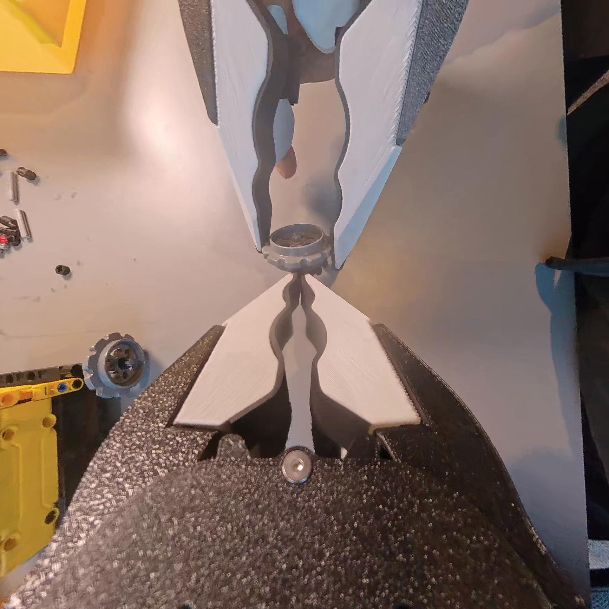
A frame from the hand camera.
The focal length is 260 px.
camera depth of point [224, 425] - 6.3 cm
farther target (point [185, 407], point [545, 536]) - point [545, 536]
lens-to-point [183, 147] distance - 19.5 cm
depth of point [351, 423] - 6.7 cm
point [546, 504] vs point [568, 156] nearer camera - point [546, 504]
